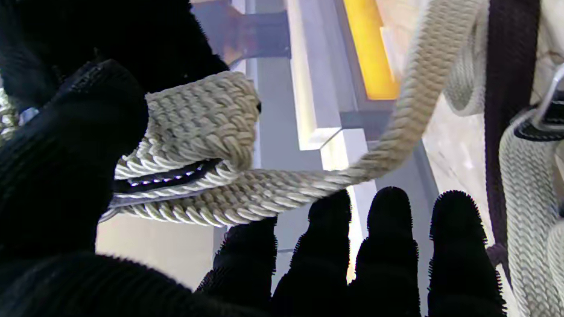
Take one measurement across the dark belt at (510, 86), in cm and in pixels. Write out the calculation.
Real size ≈ 3.0 cm
Opposite edges: (486, 87), (532, 86)
Size in the image = sqrt((532 - 486)^2 + (87 - 86)^2) = 46 px
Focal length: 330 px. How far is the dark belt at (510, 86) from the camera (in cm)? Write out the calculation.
Distance = focal length * real size / size in the image = 330 * 3.0 / 46 = 21.5 cm
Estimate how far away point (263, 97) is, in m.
0.521
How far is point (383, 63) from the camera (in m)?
0.567
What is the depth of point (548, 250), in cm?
18.2
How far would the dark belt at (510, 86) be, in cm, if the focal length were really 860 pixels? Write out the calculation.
Distance = focal length * real size / size in the image = 860 * 3.0 / 46 = 56.1 cm
